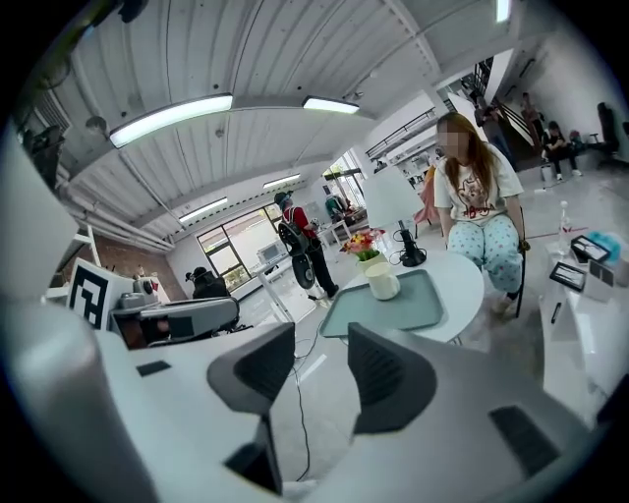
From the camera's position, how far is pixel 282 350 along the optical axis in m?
0.079

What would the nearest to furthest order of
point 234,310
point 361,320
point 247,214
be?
point 234,310
point 361,320
point 247,214

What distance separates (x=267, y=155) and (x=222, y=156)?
1053mm

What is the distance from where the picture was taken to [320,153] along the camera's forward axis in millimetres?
4007

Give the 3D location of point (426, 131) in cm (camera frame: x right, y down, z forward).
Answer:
(234.1, -262.0, 227.7)

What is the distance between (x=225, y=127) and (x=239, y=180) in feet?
4.983

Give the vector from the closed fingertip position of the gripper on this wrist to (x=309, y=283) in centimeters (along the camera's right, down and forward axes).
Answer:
(-10.8, 33.6, 163.4)

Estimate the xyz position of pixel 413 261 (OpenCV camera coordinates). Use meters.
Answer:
(0.354, 0.041, 0.501)

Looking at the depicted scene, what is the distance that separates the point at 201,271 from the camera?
175.0 cm

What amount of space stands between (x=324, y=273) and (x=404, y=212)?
5.117 feet

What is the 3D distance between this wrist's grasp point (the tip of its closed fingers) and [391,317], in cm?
32.5

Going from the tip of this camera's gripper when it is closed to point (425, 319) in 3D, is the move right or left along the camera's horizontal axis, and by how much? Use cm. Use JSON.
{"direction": "right", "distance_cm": 24.6}

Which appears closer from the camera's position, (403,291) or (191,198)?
(403,291)

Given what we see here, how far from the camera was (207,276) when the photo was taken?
1.717 metres

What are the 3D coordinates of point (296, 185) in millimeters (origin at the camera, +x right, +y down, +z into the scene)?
(-826, -2420, 5157)

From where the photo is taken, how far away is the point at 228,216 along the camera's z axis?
443.2cm

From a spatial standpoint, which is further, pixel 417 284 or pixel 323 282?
pixel 323 282

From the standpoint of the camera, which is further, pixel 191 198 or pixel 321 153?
pixel 321 153

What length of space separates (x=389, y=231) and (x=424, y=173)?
1.532 meters

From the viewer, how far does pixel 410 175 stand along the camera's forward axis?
9.059ft

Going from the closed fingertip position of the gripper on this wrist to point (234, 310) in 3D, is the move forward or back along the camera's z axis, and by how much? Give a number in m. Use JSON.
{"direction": "forward", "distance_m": 0.039}

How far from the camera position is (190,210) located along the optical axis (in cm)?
303.5

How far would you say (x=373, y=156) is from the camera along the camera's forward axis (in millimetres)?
3289

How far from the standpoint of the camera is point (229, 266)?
4455 millimetres

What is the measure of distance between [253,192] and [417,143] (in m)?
4.618

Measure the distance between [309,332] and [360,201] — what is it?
480.1 centimetres

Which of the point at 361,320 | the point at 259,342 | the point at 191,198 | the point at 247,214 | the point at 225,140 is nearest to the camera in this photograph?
the point at 259,342
